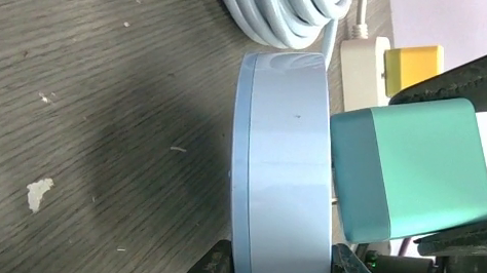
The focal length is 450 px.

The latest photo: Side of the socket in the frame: right.
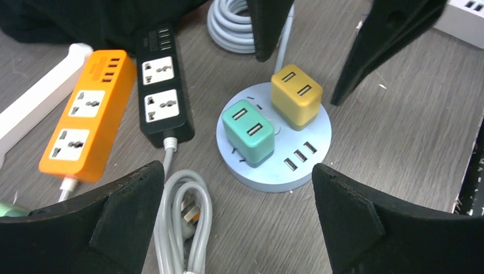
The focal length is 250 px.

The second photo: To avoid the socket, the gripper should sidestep right.
